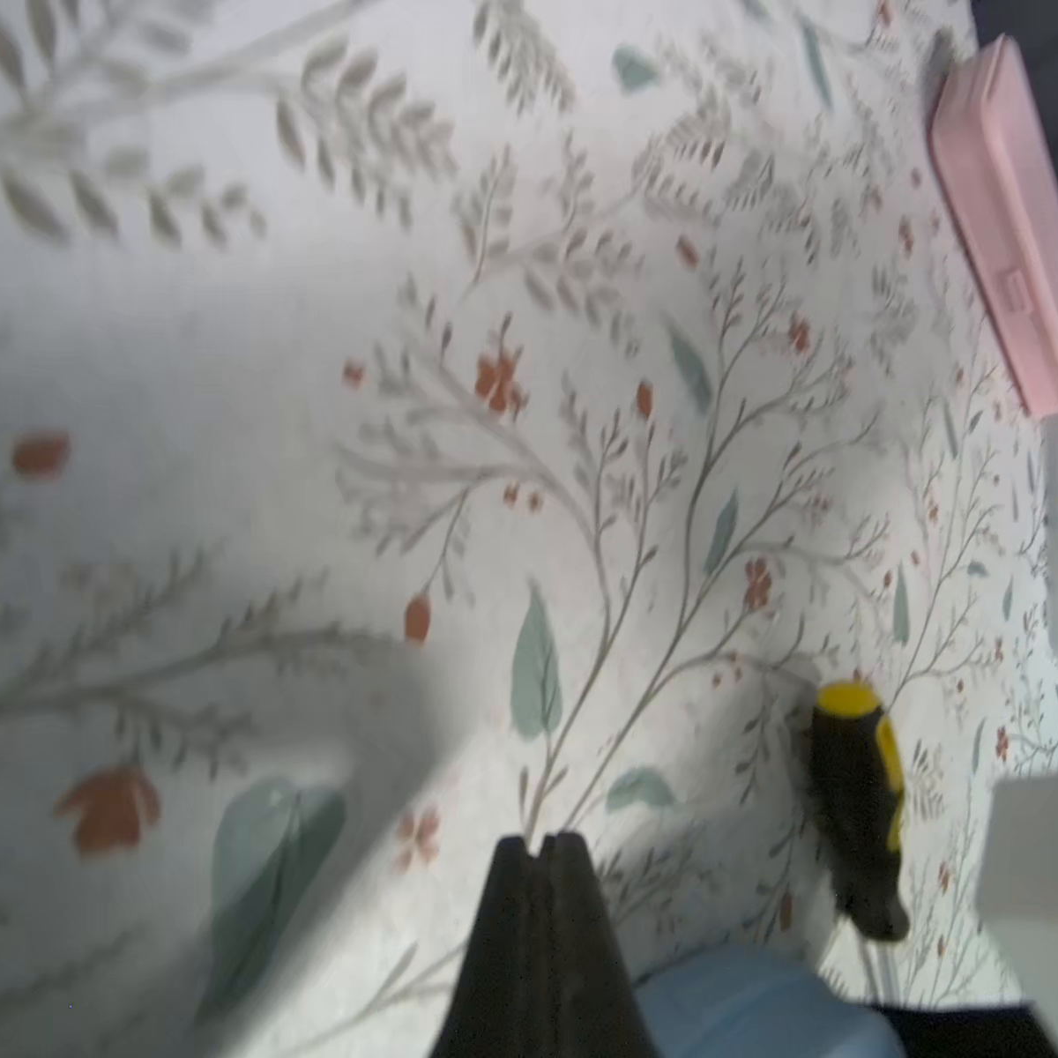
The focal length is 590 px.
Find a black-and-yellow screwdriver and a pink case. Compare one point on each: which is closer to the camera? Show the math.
Black-and-yellow screwdriver: pixel (859, 807), depth ≈ 17.8 cm
Pink case: pixel (1009, 219), depth ≈ 31.0 cm
Depths: 17.8 < 31.0
Answer: black-and-yellow screwdriver
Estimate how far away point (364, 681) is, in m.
0.105
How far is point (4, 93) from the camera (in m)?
0.081
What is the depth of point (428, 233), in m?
0.120
